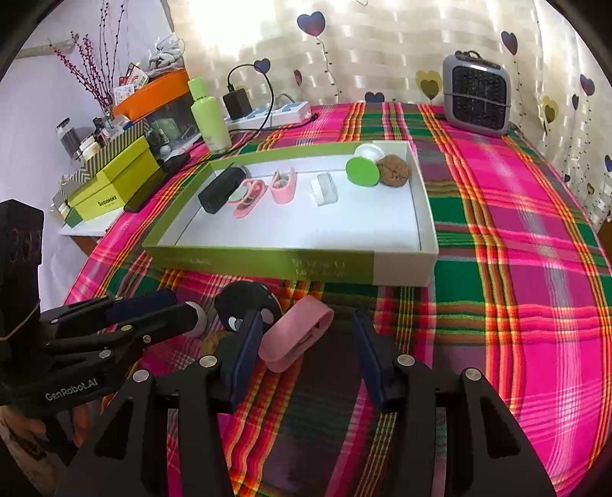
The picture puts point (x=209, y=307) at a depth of 0.170m.
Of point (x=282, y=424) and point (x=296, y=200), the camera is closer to point (x=282, y=424).
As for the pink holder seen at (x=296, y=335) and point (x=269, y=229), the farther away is point (x=269, y=229).
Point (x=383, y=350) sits 0.084m from the camera.
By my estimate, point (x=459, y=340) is 0.112m from the camera.
